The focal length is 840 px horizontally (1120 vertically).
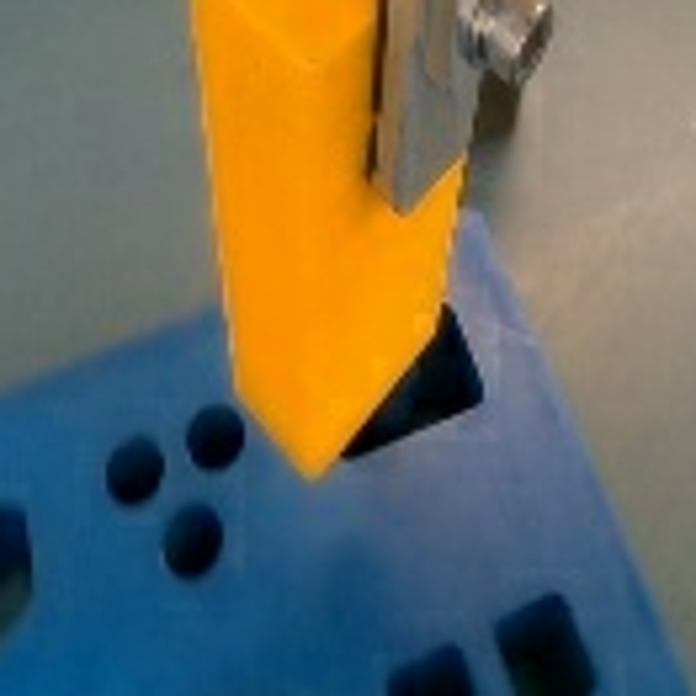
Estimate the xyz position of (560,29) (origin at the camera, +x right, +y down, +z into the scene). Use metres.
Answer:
(0.103, -0.117, 0.402)

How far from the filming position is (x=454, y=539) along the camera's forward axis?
250 millimetres

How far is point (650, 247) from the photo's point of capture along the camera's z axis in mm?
351

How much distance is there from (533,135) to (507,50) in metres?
0.28

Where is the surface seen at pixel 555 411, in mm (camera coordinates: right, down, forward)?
(65, 15, 266)

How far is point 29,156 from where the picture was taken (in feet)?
1.23

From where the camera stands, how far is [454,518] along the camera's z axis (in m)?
0.25

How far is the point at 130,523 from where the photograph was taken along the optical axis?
0.25 meters

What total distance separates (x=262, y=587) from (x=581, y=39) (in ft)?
0.87

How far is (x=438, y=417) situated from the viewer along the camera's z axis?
0.998 feet

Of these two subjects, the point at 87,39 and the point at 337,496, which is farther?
the point at 87,39

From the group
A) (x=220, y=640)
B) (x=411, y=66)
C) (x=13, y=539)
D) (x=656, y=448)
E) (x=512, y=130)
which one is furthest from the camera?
(x=512, y=130)

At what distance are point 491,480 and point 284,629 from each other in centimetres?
7.0

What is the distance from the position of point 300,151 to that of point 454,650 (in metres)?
0.15

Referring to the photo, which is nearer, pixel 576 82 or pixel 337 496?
pixel 337 496

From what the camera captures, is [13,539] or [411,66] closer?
[411,66]

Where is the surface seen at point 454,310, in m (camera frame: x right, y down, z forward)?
(0.035, -0.010, 0.281)

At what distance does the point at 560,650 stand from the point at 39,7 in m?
0.34

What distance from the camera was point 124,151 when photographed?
1.231 feet

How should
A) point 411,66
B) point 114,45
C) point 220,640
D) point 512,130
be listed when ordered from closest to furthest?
point 411,66
point 220,640
point 512,130
point 114,45

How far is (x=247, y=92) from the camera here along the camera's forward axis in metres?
0.13

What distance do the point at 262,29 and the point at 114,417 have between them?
168 mm

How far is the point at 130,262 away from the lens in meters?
0.35
